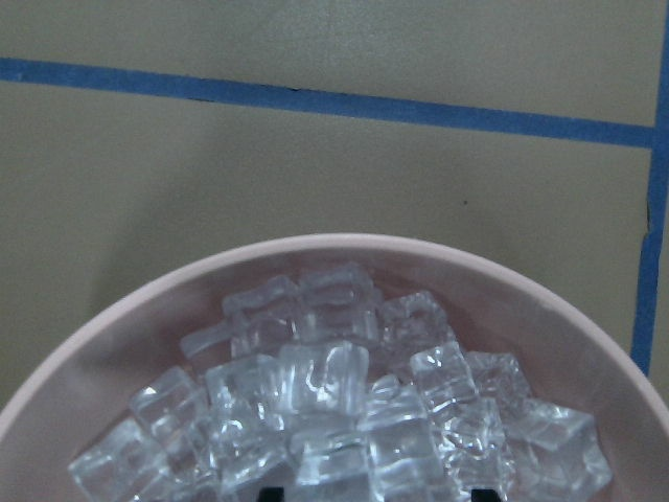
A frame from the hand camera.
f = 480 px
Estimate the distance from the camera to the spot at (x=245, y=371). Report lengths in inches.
Approximately 6.1 in.

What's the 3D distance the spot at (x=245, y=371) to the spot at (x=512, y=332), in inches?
Approximately 3.4 in.

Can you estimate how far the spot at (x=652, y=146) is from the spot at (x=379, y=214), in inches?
Approximately 5.2 in.

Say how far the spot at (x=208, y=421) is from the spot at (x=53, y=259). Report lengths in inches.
Approximately 4.3 in.

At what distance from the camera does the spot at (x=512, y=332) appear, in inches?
Approximately 6.0 in.

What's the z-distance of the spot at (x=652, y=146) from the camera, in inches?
Approximately 8.8 in.

